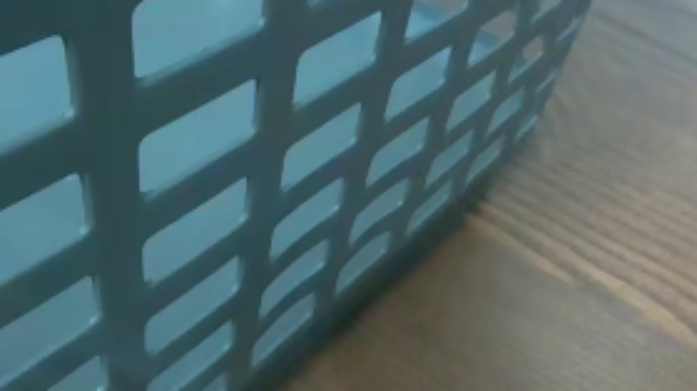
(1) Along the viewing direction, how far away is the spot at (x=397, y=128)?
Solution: Somewhere near 20.3 centimetres.
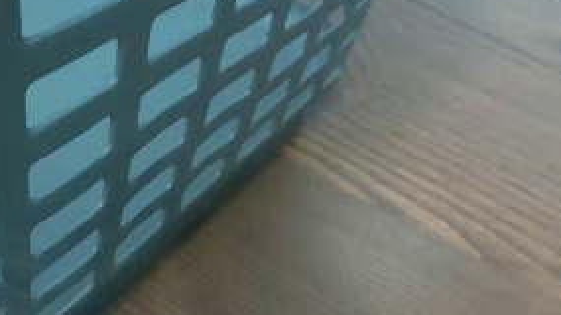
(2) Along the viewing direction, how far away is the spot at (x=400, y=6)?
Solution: Somewhere near 48.7 centimetres.
